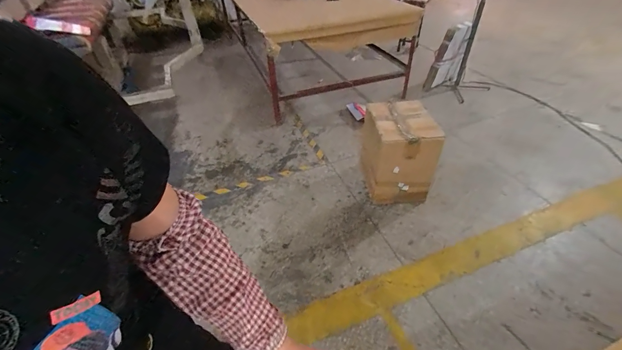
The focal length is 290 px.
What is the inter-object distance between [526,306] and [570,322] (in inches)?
5.77

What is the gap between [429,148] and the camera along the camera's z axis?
4.955 ft

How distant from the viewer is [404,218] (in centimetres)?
167.9

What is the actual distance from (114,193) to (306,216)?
1501 millimetres

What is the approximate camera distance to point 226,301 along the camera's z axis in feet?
1.313

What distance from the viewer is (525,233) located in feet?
5.126

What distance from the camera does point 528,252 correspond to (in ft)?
4.830

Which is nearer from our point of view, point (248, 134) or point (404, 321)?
point (404, 321)

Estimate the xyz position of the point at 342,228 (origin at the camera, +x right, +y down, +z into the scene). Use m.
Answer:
(0.172, 0.298, 1.618)

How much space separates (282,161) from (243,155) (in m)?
0.311

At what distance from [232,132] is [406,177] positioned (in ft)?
4.784

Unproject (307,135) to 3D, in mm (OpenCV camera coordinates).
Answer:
(-30, -324, 2379)

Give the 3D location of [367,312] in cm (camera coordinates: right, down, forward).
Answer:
(24.3, 59.5, 126.4)

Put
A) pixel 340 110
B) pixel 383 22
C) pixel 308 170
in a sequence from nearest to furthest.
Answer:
1. pixel 308 170
2. pixel 383 22
3. pixel 340 110

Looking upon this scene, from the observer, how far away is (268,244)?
1553 millimetres

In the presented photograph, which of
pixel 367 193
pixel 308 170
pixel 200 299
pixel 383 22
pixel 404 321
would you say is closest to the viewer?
pixel 200 299

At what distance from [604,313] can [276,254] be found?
55.82 inches

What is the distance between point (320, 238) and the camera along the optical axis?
158.7cm

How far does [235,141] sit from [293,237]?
1.087 m

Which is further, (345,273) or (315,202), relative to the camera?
(315,202)

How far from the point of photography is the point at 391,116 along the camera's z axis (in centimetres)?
162.9

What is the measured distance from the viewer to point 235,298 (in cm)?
40.4

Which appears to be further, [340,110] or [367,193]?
[340,110]
